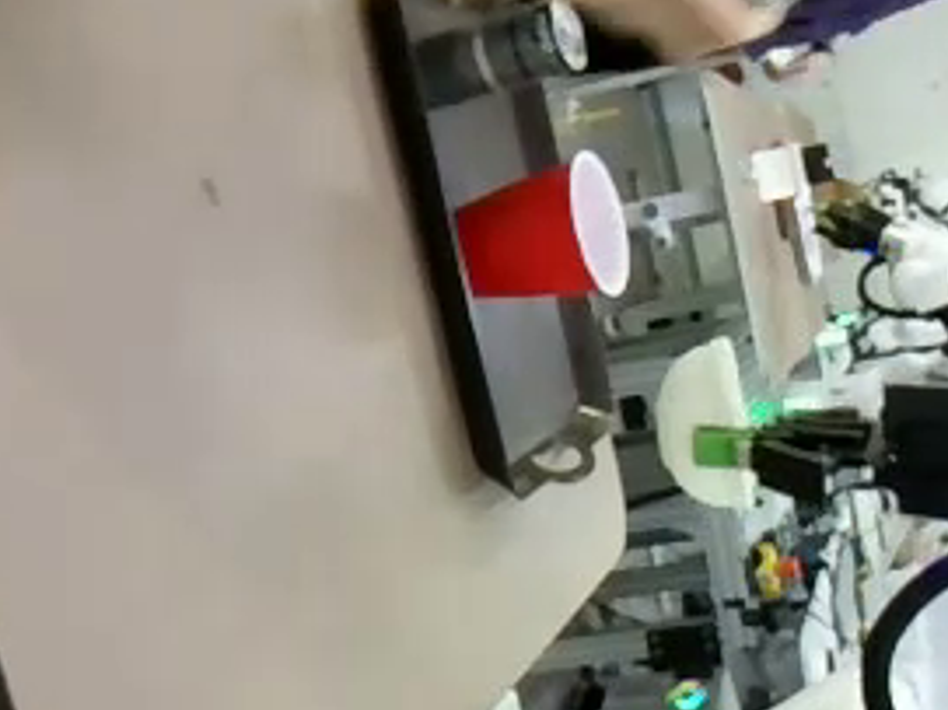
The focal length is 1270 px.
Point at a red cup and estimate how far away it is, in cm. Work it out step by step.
Position in the image: (550, 236)
Opposite edges: (460, 223), (624, 223)
Size in the image = 624 - 460 = 164 px
Real size ≈ 12.9 cm
Depth = focal length · real size / size in the image = 1270 · 12.9 / 164 = 99.9 cm
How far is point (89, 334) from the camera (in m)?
0.583
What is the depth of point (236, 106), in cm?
74.0
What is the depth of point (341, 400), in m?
0.843
